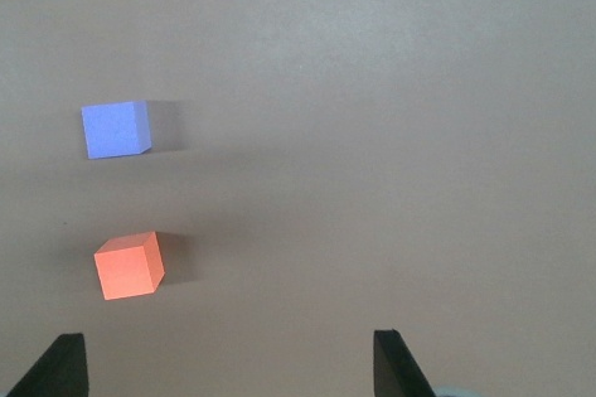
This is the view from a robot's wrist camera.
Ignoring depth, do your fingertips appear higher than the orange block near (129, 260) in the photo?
No
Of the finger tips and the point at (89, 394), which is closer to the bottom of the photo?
The point at (89, 394)
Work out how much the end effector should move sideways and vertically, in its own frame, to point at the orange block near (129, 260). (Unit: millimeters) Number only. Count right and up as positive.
(-144, -105)
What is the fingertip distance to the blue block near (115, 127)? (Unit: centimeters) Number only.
42.7
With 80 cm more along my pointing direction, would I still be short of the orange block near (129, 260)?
No
